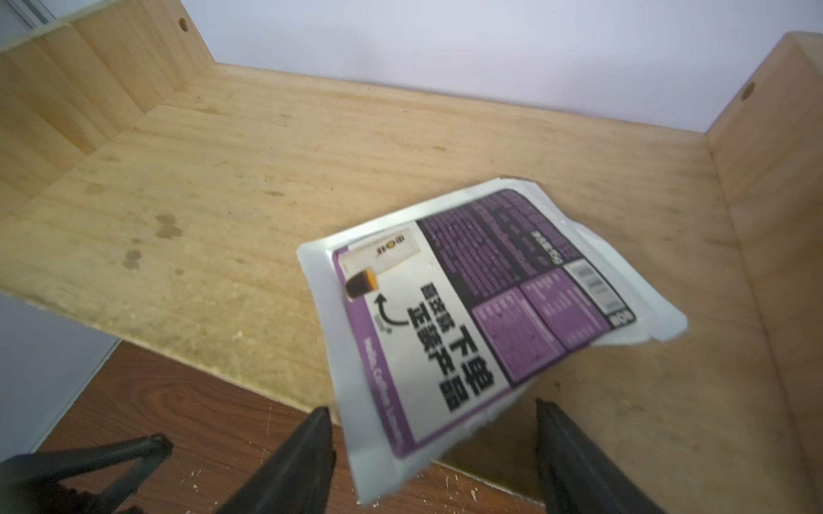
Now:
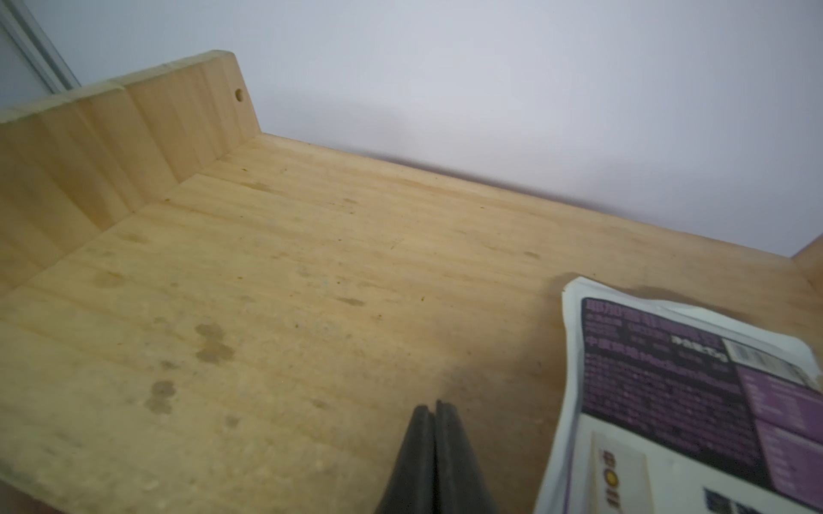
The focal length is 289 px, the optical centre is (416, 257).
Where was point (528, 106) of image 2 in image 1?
out of view
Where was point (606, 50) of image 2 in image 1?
out of view
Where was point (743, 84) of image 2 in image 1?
out of view
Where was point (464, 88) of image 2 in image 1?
out of view
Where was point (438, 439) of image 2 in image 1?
on the gripper
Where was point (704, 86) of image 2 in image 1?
out of view
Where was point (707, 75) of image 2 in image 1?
out of view
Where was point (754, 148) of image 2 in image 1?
out of view
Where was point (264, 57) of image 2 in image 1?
out of view
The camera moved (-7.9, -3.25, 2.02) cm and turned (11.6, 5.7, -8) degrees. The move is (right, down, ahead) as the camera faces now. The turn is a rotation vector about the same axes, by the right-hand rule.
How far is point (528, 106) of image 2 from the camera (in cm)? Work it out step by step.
Match in image 1: out of view, so can't triangulate
Depth by eye ~ 30.1 cm
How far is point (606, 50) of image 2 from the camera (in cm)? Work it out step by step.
Match in image 1: out of view, so can't triangulate
Depth by eye ~ 26.1 cm
